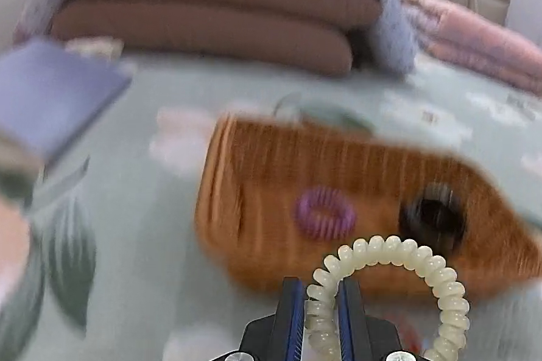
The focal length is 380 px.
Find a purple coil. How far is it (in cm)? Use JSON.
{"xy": [324, 211], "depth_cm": 31.8}
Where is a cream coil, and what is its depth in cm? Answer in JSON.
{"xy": [444, 292], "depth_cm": 12.7}
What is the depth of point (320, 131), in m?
0.357
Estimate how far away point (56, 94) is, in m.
0.352
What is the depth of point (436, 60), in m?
1.265
